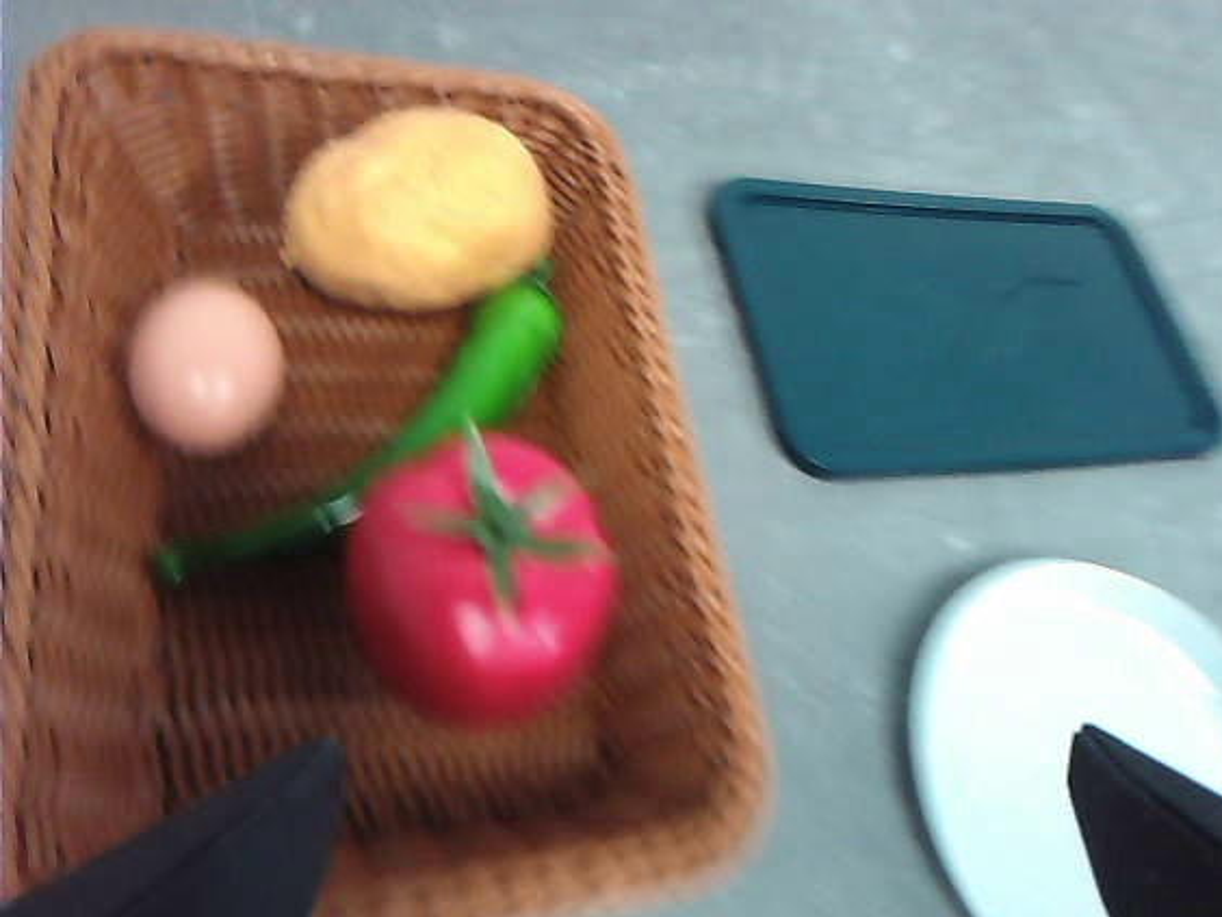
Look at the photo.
**If the photo were cut vertically halfway between the green pepper at (x=445, y=399) and the pale pink fruit at (x=202, y=365), would the pale pink fruit at (x=202, y=365) be on the right or left piece?**
Left.

**If you nudge a selection box from the pale pink fruit at (x=202, y=365) to the yellow potato on this image using arrow keys, do you press right or left?**
Right.

